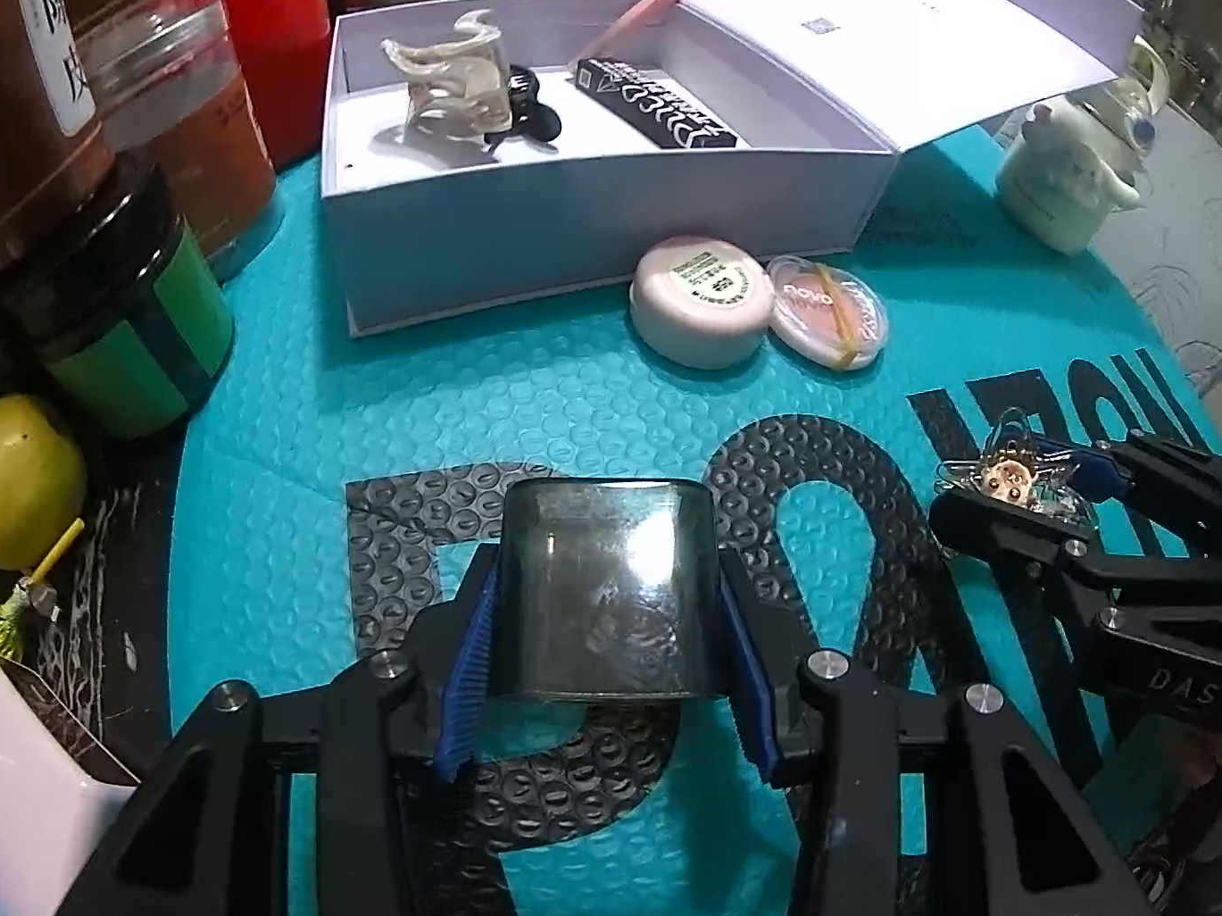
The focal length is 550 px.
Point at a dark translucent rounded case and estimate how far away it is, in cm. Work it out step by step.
Pixel: (604, 599)
Edge pixels: (498, 588), (718, 593)
Size in the image = √((718 − 498)² + (593 − 588)²) = 220 px
True size ≈ 4.2 cm
Distance = focal length × true size ÷ size in the image = 550 × 4.2 ÷ 220 = 10.5 cm
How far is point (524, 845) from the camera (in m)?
0.10
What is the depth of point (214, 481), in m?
0.14
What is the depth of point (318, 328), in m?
0.17
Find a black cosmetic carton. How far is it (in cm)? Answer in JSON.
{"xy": [657, 108], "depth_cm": 25.3}
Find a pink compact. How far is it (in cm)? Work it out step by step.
Pixel: (698, 299)
Edge pixels: (630, 288), (771, 318)
Size in the image = √((771 − 630)² + (318 − 288)²) = 144 px
True size ≈ 4.8 cm
Distance = focal length × true size ÷ size in the image = 550 × 4.8 ÷ 144 = 18.3 cm
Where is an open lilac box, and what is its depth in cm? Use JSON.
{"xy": [587, 224], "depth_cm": 17.3}
